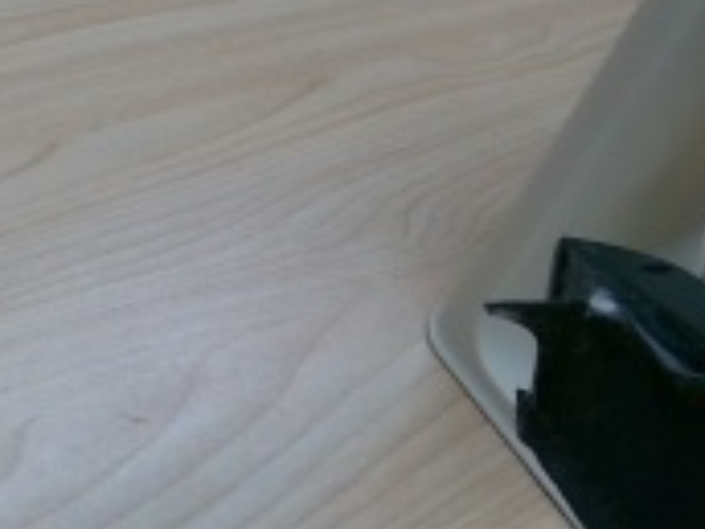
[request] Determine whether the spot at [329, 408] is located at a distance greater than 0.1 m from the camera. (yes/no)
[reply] yes
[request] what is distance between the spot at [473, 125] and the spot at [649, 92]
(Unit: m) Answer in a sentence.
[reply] From the spot at [473, 125] to the spot at [649, 92] it is 0.156 m.
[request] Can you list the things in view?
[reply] I can see a light wood-grain surface, part of a pale container and a black object with a pointed tip.
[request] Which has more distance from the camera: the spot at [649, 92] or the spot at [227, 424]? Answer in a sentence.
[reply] Between the spot at [227, 424] and the spot at [649, 92], the one lying at greater depth is the spot at [227, 424].
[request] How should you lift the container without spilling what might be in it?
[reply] Hold its rim and keep it level.
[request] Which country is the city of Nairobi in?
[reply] Nairobi is in Kenya.
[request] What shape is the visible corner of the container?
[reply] The container's visible corner is rounded.
